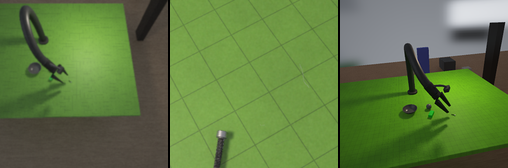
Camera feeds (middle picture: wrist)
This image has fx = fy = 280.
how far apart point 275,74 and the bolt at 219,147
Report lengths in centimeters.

7.1 centimeters.

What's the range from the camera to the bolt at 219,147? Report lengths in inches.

7.4 inches.

